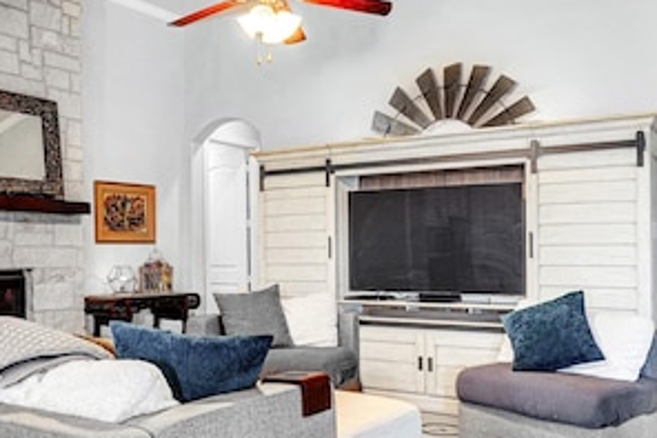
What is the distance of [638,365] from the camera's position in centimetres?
405

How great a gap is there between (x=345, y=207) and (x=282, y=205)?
1.59 feet

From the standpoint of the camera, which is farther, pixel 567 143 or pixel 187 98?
pixel 187 98

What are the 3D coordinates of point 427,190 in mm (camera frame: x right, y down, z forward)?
(695, -196, 5348)

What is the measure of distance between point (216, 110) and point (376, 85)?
163cm

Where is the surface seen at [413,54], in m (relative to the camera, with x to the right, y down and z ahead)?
(0.65, -1.25, 5.86)

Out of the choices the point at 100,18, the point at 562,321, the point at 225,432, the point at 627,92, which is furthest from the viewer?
the point at 100,18

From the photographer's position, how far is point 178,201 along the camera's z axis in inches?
273

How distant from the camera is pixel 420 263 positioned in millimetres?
5342

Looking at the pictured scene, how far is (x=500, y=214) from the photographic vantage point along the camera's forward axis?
503 centimetres

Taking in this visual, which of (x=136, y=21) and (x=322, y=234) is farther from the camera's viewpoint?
(x=136, y=21)

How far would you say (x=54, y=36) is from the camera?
5667 mm

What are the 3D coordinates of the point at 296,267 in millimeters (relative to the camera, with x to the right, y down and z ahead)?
(-248, 378, 5682)

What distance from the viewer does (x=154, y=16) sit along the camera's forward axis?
6.83 meters

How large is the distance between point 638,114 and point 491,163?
95 cm

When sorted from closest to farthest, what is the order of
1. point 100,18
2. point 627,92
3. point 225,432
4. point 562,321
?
1. point 225,432
2. point 562,321
3. point 627,92
4. point 100,18

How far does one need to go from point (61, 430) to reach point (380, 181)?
4.04 m

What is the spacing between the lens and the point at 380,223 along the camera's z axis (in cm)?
553

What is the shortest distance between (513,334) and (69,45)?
12.9ft

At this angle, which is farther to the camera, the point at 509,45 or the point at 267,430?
the point at 509,45

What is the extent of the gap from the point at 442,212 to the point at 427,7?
1.65 meters

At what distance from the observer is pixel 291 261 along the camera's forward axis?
570 centimetres

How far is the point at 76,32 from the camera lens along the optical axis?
5.83m
